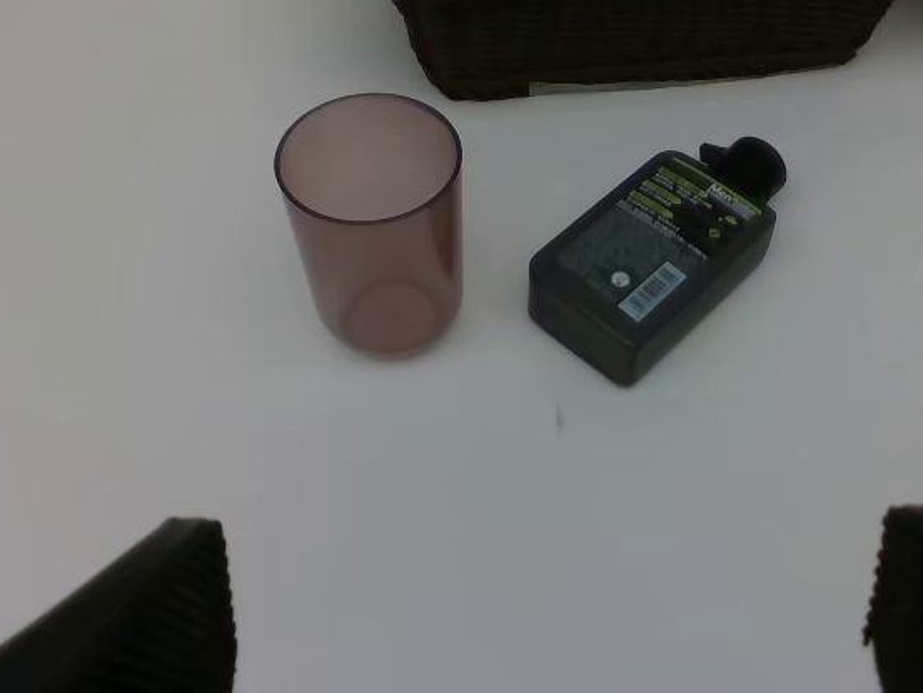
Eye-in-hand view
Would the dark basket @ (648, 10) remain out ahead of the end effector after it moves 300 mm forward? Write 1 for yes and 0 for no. 1
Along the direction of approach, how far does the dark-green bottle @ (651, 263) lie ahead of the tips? about 30.1 cm
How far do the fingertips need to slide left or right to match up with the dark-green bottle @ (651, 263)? 5.4 cm right
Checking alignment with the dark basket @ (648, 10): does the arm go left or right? right
